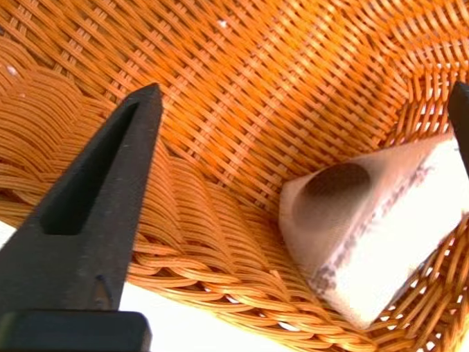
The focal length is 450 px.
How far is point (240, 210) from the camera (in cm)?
21.5
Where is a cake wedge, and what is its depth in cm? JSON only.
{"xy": [373, 224], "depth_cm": 18.0}
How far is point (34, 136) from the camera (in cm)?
13.7
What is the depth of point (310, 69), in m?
0.246
